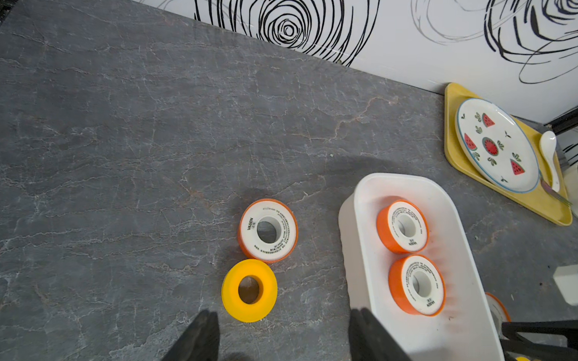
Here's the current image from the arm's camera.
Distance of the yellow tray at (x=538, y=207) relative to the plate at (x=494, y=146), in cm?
13.5 centimetres.

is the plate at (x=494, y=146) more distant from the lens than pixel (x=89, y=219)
Yes.

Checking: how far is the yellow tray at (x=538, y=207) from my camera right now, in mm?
518 millimetres.

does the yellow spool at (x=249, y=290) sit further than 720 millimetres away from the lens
No.

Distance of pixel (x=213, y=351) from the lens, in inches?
3.5 inches.

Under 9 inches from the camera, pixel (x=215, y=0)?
No.

